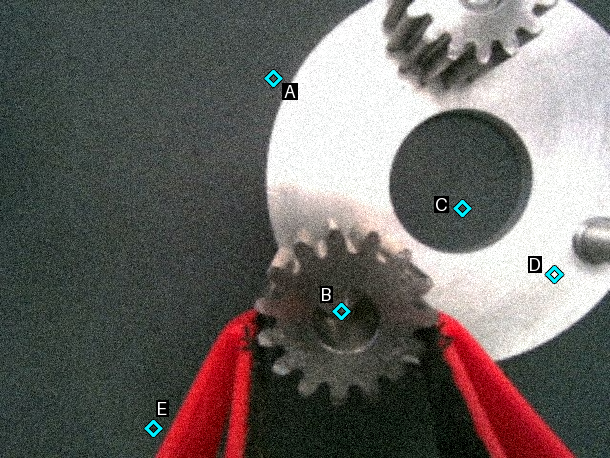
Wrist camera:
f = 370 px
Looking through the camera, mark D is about 13.1 cm away.
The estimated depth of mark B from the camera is 9.1 cm.
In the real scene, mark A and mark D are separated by 12.3 cm, point to point.
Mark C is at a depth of 13.4 cm.
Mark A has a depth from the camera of 12.8 cm.
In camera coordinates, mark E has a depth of 14.7 cm.
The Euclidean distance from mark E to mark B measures 10.8 cm.
